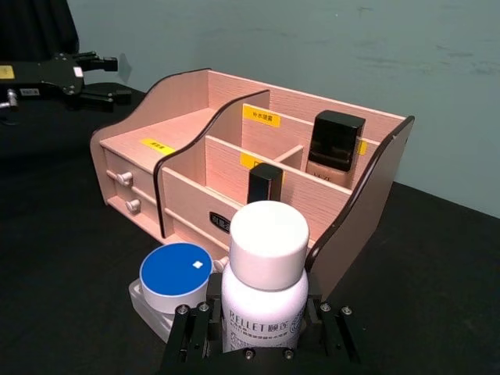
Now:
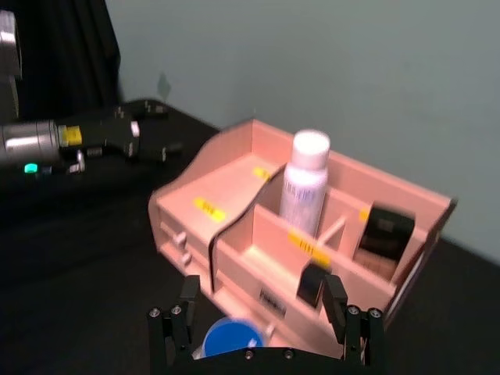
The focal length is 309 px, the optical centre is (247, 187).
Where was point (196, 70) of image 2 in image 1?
[155, 46]
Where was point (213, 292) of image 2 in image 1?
[164, 238]
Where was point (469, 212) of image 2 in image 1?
[430, 157]
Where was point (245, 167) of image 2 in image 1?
[201, 117]
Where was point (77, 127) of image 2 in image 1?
[9, 66]
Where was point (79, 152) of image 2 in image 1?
[10, 91]
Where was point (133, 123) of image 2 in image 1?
[76, 68]
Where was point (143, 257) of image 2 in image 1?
[88, 210]
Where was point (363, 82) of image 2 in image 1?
[319, 34]
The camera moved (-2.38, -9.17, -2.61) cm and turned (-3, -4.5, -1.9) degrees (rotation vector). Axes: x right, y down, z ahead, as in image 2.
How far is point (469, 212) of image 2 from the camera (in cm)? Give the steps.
In image 1: (430, 157)
Lens distortion: small
With the camera's turn undone = (430, 157) rotated by (3, 4.5, 1.9) degrees = (467, 145)
Disparity in y = 145 − 212 = -67 px
Pixels from centre = 145 − 187 = -42 px
Depth = (focal length × move down − pixels from centre × move ahead) ÷ disparity = (309 × (-9.17) − (-42) × (-2.61)) ÷ (-67) = (-2833.53 − 109.62) ÷ (-67) = -2943.15 ÷ (-67) = 43.9 cm
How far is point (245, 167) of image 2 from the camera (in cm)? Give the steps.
In image 1: (201, 117)
Lens distortion: small
With the camera's turn undone = (201, 117) rotated by (3, 4.5, 1.9) degrees = (228, 99)
Disparity in y = 99 − 167 = -68 px
Pixels from centre = 99 − 187 = -88 px
Depth = (focal length × move down − pixels from centre × move ahead) ÷ disparity = (309 × (-9.17) − (-88) × (-2.61)) ÷ (-68) = (-2833.53 − 229.68) ÷ (-68) = -3063.21 ÷ (-68) = 45.0 cm
